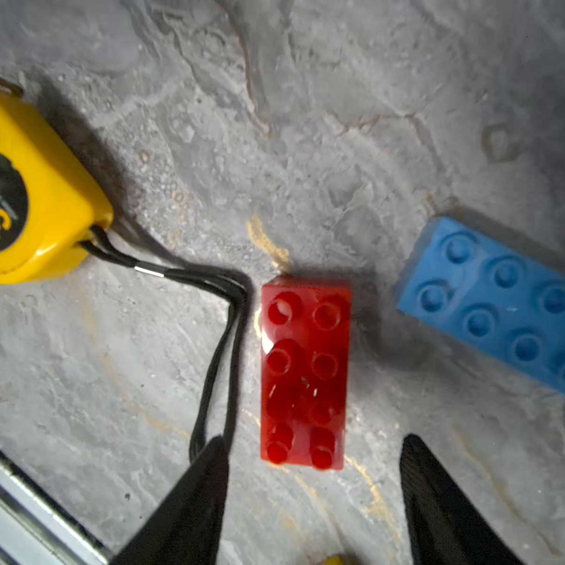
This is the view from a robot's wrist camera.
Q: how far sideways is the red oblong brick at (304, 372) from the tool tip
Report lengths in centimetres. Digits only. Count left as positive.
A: +0.5
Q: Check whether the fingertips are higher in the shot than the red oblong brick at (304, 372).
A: no
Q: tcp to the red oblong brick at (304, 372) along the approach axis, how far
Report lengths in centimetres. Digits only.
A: 2.5
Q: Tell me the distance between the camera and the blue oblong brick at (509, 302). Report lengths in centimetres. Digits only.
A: 10.2
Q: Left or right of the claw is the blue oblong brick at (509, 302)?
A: right
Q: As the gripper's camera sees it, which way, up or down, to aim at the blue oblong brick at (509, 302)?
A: up
